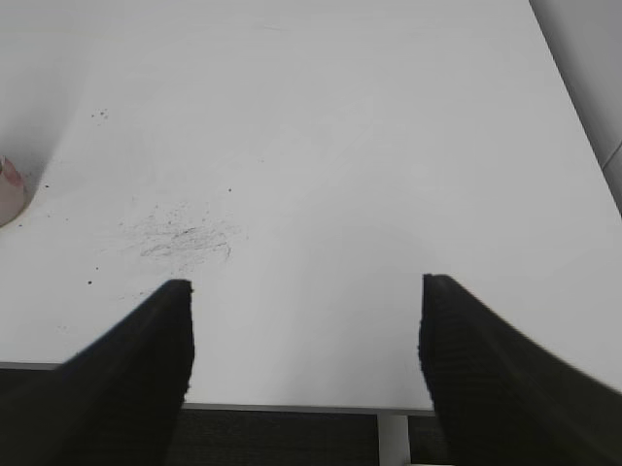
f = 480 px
Measure the surface at x=478, y=387 to the surface at x=120, y=201, straight line.
[A] 41 cm
[B] 21 cm
-> A
What depth would a depth sensor at the camera report for the surface at x=588, y=299?
[A] 81 cm
[B] 39 cm
-> B
Which is more close to camera, the surface at x=478, y=387 or the surface at x=258, y=430?
[A] the surface at x=258, y=430
[B] the surface at x=478, y=387
-> B
